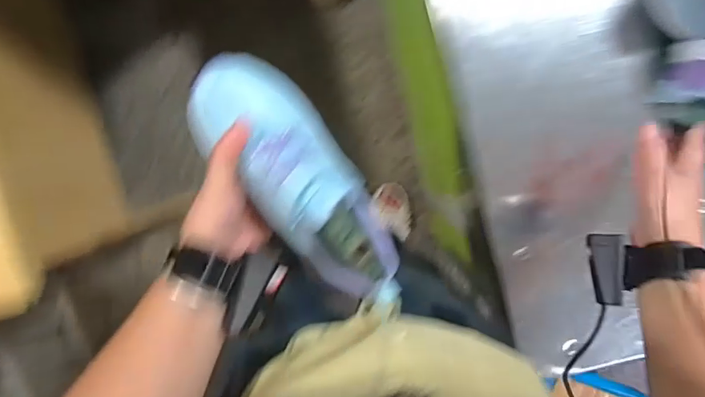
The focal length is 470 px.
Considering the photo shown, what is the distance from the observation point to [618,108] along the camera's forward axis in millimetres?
610

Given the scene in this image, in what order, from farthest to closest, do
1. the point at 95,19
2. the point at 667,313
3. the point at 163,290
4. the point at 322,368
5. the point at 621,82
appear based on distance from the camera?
1. the point at 95,19
2. the point at 621,82
3. the point at 667,313
4. the point at 163,290
5. the point at 322,368

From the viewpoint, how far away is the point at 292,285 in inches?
23.97

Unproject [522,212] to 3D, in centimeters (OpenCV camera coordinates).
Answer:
(22.6, 1.9, 61.8)

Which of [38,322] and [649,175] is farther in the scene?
[38,322]

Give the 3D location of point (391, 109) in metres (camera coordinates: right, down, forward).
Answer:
(0.109, -0.251, 1.310)

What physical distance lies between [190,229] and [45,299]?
1.121 meters

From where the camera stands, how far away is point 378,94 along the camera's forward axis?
131.0 cm

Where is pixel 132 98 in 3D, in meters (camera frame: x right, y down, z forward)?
(-0.609, -0.278, 1.291)

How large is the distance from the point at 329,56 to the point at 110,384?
1.100 metres

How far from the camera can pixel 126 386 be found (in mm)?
351

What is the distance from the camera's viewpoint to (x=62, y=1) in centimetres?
106.5

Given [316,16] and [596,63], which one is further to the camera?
[316,16]

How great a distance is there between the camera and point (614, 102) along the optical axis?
24.13 inches

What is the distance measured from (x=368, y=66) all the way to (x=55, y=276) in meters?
1.031

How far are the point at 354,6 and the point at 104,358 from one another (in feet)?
3.562

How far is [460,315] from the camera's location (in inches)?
23.01

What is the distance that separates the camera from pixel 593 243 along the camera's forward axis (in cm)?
46.5

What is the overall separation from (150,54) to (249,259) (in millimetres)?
1100

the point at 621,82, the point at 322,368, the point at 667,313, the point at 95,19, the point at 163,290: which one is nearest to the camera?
the point at 322,368

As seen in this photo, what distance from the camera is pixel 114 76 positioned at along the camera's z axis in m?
1.250

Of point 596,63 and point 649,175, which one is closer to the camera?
point 649,175

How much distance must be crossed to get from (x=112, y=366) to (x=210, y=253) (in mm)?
110
